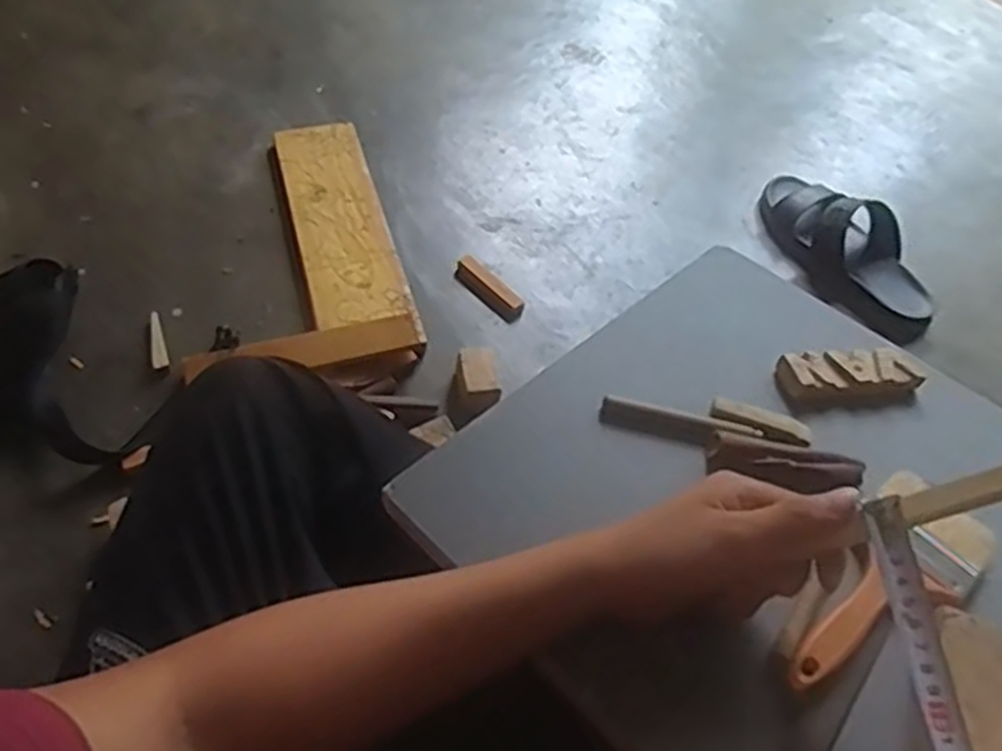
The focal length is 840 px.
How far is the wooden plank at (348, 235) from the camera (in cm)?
104.3
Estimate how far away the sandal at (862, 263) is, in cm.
106.4
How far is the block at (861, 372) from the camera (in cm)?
62.0
